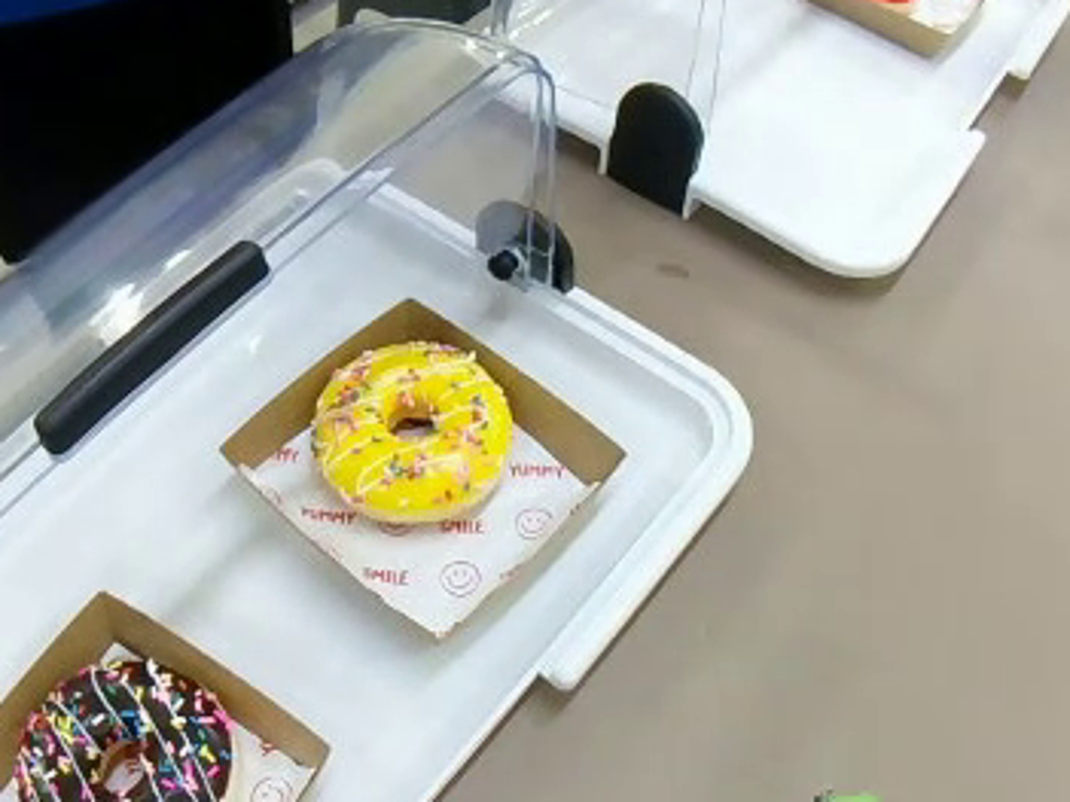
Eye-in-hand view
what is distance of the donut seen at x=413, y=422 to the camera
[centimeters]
approx. 51.7 centimeters
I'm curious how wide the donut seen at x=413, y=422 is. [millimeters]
approx. 90 millimeters
